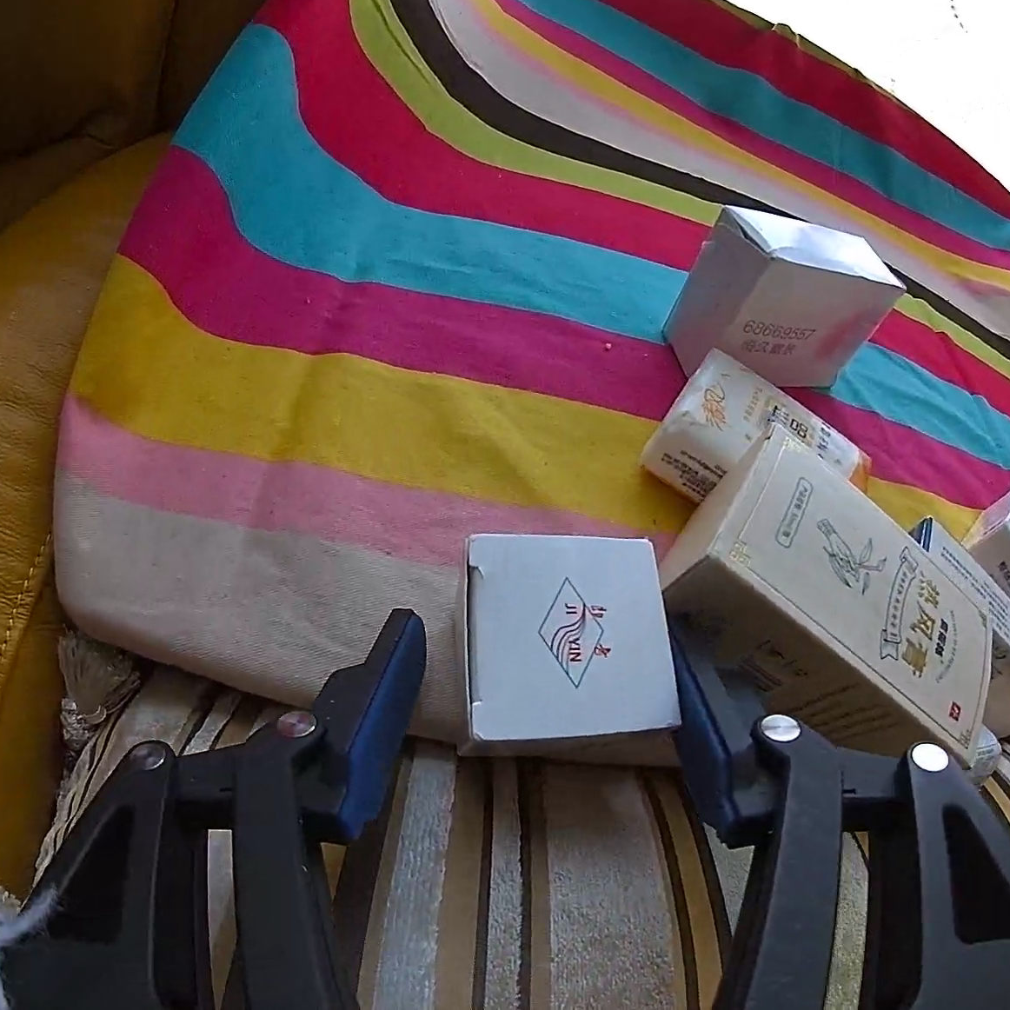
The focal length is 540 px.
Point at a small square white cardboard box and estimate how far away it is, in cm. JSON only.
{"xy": [561, 619], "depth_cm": 9.6}
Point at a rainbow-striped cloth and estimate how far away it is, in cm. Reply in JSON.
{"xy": [402, 262], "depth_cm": 20.4}
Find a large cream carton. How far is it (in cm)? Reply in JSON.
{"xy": [803, 588], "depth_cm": 10.1}
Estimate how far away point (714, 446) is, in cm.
15.0
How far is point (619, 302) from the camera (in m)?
0.220
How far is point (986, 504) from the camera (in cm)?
22.0
